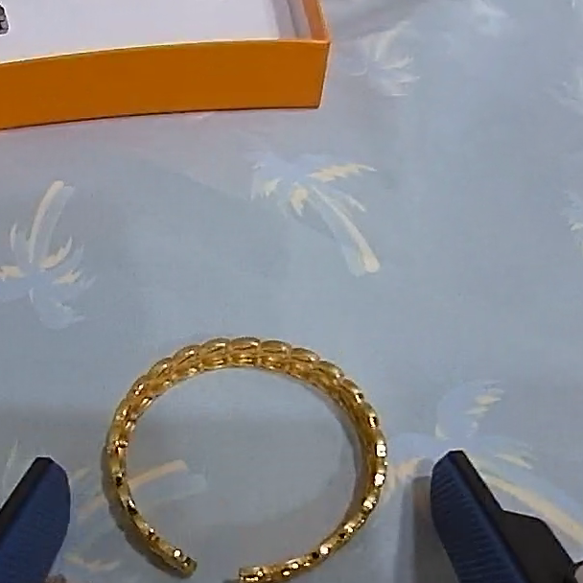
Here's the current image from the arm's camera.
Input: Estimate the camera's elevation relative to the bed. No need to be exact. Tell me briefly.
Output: The camera is at 121 mm.
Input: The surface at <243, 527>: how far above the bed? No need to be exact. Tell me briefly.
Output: It's 0 mm up.
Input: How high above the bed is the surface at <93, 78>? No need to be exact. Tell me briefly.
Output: Its height is 19 mm.
